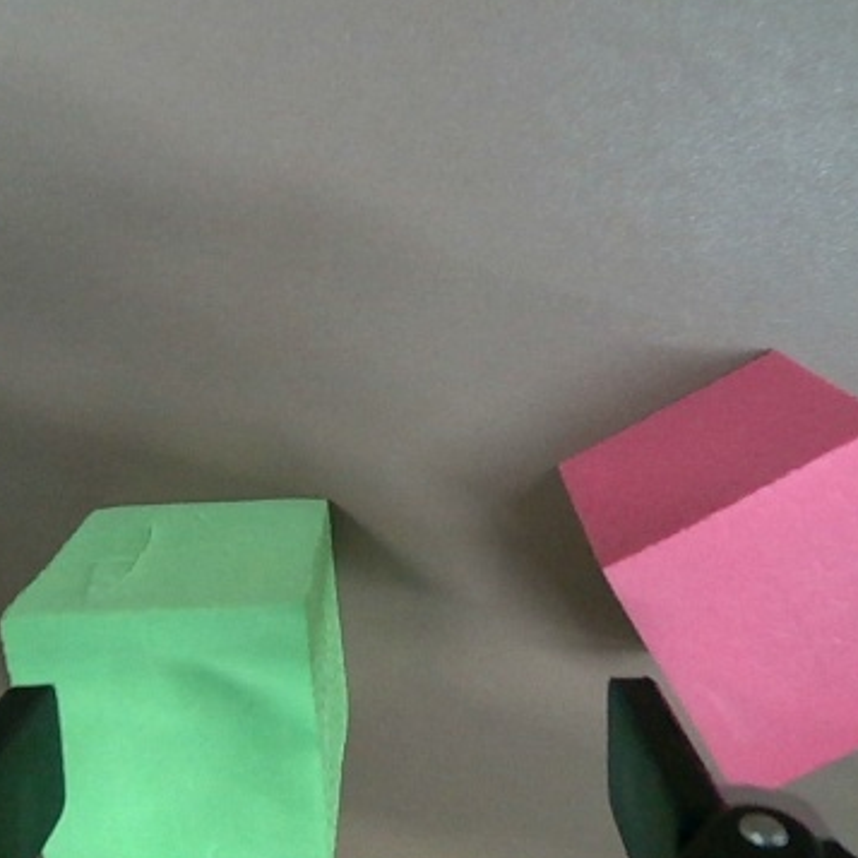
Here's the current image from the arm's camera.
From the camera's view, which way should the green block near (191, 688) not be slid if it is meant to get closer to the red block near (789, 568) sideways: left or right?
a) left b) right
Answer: a
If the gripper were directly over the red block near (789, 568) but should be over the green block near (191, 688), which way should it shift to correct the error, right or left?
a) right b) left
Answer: b
